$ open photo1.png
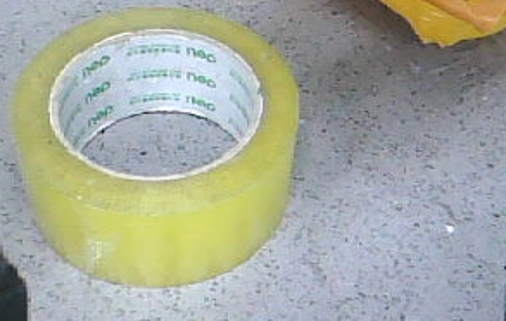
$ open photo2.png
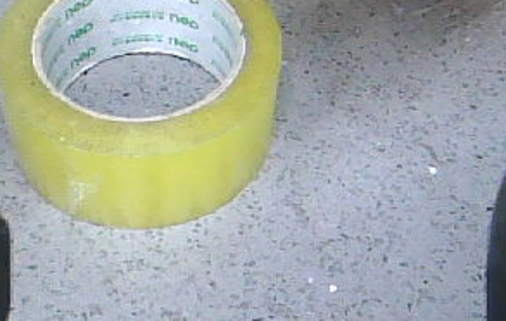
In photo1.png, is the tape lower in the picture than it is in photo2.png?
yes
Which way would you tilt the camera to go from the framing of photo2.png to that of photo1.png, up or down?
up
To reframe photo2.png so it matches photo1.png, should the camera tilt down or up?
up
